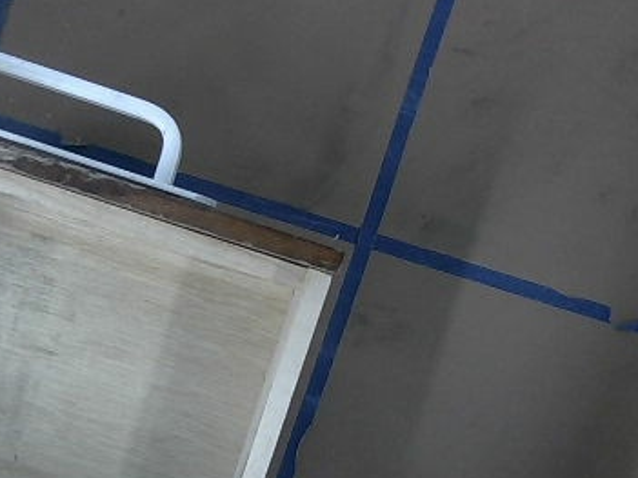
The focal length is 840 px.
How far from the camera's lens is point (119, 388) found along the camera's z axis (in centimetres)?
38.7

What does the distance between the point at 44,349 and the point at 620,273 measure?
1.090 ft

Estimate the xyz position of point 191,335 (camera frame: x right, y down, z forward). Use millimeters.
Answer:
(-59, 45, 388)

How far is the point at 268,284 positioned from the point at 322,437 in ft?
0.539

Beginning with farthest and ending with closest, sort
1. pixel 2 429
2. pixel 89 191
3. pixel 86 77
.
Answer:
pixel 86 77 → pixel 2 429 → pixel 89 191

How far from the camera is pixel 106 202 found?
33.4 centimetres

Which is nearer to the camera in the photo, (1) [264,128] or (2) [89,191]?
(2) [89,191]

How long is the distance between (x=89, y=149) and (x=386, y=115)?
6.89 inches

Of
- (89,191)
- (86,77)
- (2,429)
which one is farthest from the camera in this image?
(86,77)

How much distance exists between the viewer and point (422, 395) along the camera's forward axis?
512 millimetres

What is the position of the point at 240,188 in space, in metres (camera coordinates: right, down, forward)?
(-0.046, -0.030, 0.496)

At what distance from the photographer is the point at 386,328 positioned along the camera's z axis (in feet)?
1.663

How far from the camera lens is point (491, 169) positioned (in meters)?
0.500

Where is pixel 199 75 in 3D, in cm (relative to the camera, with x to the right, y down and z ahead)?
(-7.0, -9.5, 48.9)

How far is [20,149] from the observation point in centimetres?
32.0

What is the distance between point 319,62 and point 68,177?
21.2 cm

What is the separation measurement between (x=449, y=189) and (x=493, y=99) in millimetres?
58

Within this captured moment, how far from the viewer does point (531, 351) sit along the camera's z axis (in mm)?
511

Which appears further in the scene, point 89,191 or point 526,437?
point 526,437

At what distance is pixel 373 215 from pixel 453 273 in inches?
2.33

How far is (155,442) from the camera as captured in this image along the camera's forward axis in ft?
1.275

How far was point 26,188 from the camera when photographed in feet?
1.177
